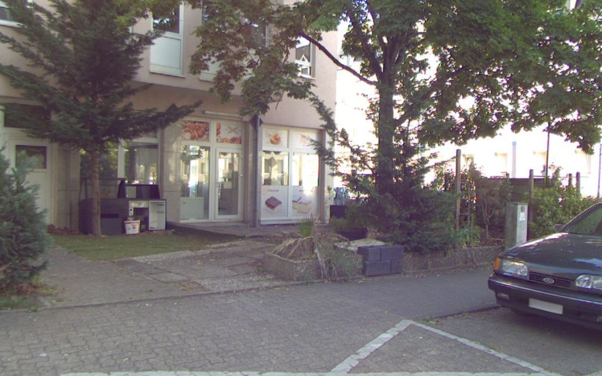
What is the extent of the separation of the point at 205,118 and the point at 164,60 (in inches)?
95.4

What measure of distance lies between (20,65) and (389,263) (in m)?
9.77

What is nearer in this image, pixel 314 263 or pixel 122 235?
pixel 314 263

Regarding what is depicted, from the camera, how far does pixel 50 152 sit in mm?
13431

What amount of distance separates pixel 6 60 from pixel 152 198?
453 centimetres

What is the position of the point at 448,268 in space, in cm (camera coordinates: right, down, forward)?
(245, 128, 918)

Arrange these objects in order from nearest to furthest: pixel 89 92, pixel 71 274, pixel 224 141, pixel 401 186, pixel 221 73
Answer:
pixel 71 274
pixel 401 186
pixel 89 92
pixel 221 73
pixel 224 141

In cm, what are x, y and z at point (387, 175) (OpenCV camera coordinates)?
(142, -20, 904)

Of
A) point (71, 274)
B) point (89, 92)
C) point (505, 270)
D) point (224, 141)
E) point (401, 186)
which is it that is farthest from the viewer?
point (224, 141)

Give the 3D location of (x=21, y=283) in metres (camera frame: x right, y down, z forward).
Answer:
(-3.46, 1.13, 6.79)

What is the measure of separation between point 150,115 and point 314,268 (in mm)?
6589

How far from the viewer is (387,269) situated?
8385mm

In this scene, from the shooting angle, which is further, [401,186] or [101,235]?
[101,235]

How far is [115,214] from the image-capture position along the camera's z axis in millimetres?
14016

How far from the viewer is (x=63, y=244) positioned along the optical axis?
10793 millimetres

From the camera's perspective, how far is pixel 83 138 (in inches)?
438

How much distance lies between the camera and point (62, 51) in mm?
11407

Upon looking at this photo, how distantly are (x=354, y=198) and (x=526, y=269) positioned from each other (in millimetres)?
3043

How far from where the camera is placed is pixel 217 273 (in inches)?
315

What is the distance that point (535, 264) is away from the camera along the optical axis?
5.91 meters

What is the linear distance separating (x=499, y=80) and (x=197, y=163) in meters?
14.8

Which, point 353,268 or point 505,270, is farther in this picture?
point 353,268

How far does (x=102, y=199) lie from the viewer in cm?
1320
